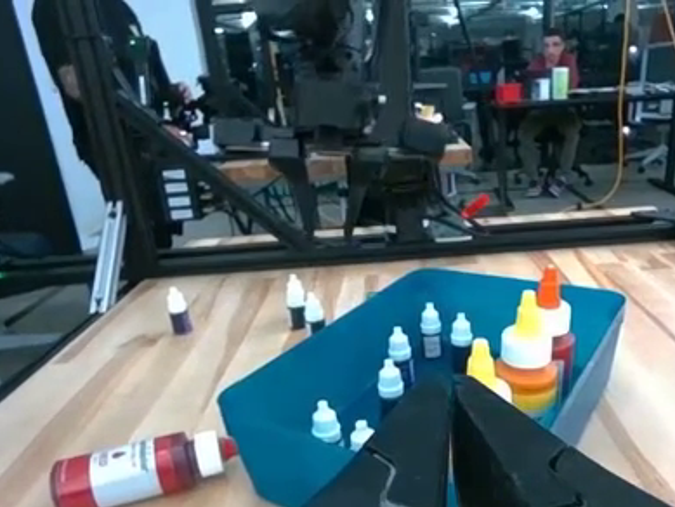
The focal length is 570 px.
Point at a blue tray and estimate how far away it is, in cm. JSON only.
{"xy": [327, 370], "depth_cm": 40.7}
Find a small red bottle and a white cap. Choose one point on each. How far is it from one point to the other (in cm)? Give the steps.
Small red bottle: at (157, 467), depth ≈ 34.0 cm
White cap: at (207, 450), depth ≈ 35.2 cm
Difference in the image plane ≈ 2.7 cm
Depth difference = 35.2 − 34.0 = 1.2 cm
Distance = √(difference in the image plane² + depth difference²) = √(2.7² + 1.2²) = 3.0 cm
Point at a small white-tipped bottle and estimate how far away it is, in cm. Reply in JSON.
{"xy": [330, 422], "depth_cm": 34.7}
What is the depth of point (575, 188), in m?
3.77
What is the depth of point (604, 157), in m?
3.89
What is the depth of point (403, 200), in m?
0.74
